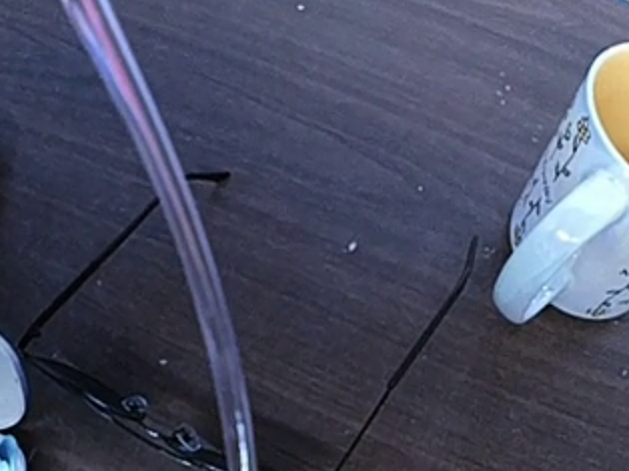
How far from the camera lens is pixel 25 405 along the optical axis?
0.911 feet

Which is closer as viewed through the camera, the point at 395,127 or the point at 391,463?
the point at 391,463

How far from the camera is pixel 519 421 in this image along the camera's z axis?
0.31m

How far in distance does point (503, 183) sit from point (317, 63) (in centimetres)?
13.4

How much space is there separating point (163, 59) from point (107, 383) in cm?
20.7

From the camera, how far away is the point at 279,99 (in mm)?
397

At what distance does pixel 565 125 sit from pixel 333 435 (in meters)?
0.18

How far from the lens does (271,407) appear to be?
31.1 cm

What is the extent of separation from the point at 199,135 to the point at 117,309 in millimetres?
113

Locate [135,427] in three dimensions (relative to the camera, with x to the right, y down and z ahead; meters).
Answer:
(-0.083, 0.090, 0.302)

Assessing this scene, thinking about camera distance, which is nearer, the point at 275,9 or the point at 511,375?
the point at 511,375

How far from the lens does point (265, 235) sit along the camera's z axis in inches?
13.91

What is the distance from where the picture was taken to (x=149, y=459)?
0.29 meters

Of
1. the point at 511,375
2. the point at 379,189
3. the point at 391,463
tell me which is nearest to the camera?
the point at 391,463

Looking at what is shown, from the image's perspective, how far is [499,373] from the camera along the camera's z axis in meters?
0.33

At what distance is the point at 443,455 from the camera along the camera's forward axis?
30.4cm

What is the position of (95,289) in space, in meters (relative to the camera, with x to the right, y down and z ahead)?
(-0.112, 0.027, 0.334)

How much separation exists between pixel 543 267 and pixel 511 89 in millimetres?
194

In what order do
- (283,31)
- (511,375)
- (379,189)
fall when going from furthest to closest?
(283,31) > (379,189) > (511,375)

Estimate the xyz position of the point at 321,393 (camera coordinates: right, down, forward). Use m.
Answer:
(0.004, 0.074, 0.315)

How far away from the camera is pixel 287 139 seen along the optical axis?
38.3 centimetres

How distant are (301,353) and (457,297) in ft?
0.28
